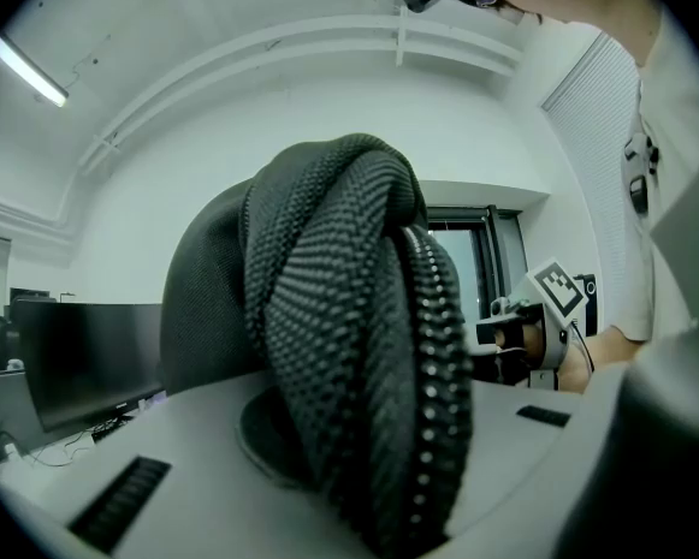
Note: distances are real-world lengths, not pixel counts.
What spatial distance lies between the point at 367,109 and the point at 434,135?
17.75 inches

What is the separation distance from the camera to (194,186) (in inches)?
34.26

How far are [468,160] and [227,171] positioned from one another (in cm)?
143.4

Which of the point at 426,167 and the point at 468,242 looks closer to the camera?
the point at 426,167

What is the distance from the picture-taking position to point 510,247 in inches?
43.85

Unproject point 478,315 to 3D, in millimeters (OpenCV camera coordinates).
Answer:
(914, 266, 1141)

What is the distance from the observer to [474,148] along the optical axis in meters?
0.83

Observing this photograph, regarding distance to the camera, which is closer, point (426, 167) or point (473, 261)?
point (426, 167)

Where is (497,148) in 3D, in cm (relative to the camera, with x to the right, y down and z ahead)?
(98.1, -84.0, 82.6)

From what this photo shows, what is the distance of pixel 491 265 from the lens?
3.501 feet

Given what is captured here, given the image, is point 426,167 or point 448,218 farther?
point 448,218

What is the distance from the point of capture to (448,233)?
1.16 m

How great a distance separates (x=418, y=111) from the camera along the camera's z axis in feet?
2.84

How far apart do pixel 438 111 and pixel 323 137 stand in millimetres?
817

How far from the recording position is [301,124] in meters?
0.88

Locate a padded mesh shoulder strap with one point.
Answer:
[342, 322]

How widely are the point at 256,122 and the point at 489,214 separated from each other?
172.1cm

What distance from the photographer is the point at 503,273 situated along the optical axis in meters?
0.99
